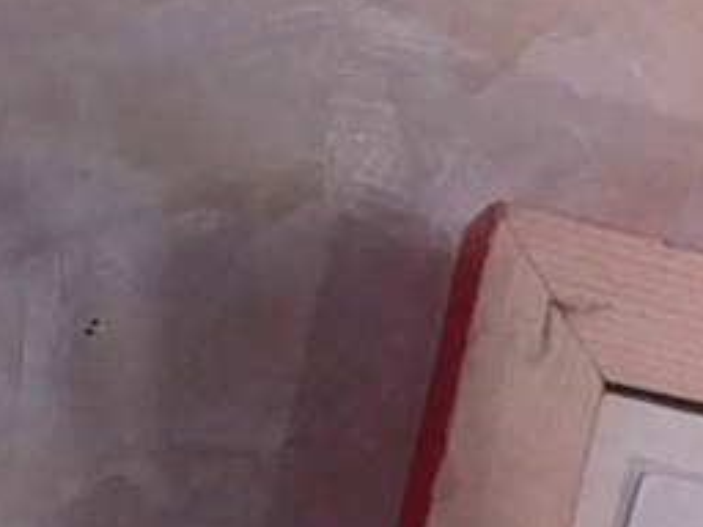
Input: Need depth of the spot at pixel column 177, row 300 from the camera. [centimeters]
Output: Approximately 11.5 cm.
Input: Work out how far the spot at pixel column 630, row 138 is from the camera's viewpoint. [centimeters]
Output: The depth is 11.9 cm.
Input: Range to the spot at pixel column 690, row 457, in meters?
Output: It's about 0.114 m away.
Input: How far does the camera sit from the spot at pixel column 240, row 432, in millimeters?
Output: Depth: 114 mm.
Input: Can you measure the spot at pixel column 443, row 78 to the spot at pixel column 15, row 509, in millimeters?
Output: Close to 75 mm.
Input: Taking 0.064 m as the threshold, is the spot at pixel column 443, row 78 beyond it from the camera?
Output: yes
